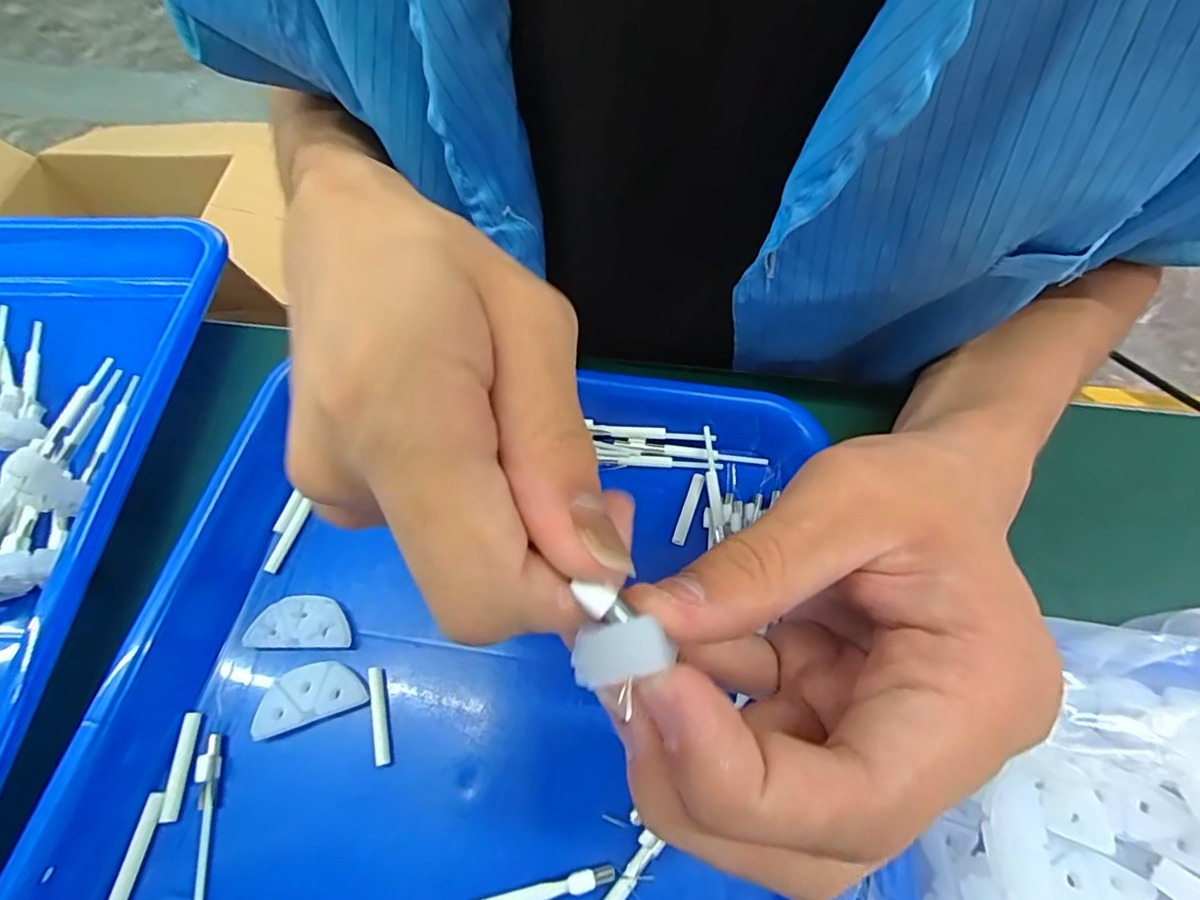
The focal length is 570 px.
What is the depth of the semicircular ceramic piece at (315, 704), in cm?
20.9
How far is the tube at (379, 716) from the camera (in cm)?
20.7
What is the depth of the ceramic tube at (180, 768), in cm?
20.0
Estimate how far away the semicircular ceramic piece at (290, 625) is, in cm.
22.1
